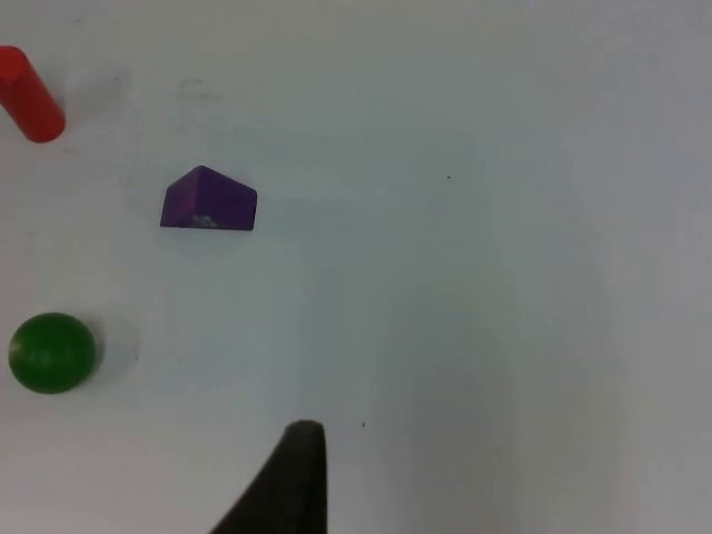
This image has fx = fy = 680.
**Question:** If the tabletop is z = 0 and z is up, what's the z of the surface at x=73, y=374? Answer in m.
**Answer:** It's 0.024m up.

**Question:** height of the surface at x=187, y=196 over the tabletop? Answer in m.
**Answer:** It's 0.025m up.

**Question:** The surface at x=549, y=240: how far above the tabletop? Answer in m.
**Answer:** Its height is 0.000m.

